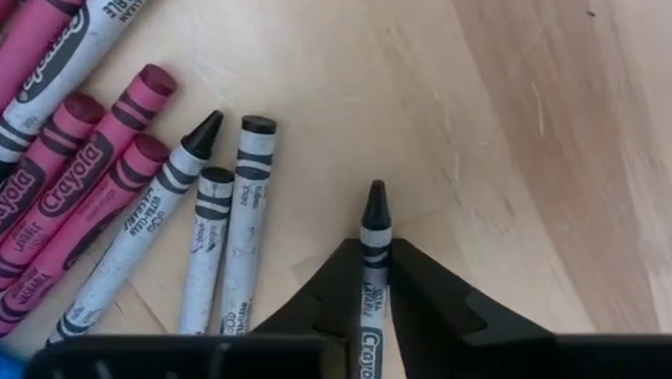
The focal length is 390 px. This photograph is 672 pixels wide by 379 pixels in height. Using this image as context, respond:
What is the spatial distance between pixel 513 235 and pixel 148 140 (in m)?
0.099

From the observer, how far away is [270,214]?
0.106 m

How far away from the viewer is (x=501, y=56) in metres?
0.090

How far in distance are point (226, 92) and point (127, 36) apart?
0.083 ft

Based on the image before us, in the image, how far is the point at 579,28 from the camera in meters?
0.087

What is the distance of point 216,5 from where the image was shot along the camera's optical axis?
0.288ft

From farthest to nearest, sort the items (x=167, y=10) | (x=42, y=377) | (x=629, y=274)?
(x=629, y=274)
(x=167, y=10)
(x=42, y=377)

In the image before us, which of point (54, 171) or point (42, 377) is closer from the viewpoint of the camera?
point (42, 377)

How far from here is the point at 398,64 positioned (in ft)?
0.300

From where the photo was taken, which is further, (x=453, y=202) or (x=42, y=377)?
(x=453, y=202)

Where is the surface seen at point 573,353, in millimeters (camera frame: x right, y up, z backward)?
(22, -15, -35)

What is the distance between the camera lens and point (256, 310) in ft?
0.388

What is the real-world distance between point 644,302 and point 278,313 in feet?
0.368

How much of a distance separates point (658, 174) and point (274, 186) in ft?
0.328

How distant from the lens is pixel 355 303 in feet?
0.233

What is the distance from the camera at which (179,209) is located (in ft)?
0.349

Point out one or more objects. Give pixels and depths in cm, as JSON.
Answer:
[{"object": "bare wooden table", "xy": [562, 110], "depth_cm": 9.4}]

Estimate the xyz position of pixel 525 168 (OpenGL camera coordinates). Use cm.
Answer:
(4.9, 0.5, -9.9)
